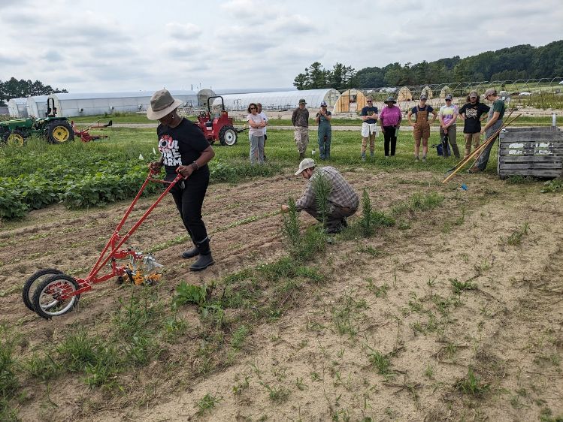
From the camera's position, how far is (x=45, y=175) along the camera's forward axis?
10.0 meters

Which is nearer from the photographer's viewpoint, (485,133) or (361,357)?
(361,357)

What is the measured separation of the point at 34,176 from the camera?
9730 mm

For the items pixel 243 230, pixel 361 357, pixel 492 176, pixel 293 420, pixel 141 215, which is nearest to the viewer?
pixel 293 420

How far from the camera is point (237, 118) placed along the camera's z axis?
35.5 metres

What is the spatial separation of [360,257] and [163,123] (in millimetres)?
2768

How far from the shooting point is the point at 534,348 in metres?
3.65

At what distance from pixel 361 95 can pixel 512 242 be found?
29819 mm

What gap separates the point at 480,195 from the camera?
820cm

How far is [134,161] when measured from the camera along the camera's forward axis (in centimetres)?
1127

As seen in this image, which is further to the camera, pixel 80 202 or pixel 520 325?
pixel 80 202

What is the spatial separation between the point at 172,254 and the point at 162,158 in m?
1.36

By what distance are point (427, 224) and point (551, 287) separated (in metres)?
2.20

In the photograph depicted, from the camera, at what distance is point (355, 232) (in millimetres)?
6227

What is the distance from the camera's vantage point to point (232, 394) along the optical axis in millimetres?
3283

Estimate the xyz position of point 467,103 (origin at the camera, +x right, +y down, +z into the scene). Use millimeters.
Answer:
(4412, -2563, 10769)

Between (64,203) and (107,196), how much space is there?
2.74ft

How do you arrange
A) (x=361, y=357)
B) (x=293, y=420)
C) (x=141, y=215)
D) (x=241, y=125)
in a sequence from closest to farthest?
(x=293, y=420) < (x=361, y=357) < (x=141, y=215) < (x=241, y=125)

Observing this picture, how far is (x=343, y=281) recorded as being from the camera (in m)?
4.91

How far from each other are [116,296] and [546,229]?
5626 mm

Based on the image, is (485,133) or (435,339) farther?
(485,133)

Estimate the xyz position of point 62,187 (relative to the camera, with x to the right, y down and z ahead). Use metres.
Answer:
(-4.31, -0.47, 8.93)

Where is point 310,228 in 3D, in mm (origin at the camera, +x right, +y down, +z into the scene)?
(396, 239, 6125)
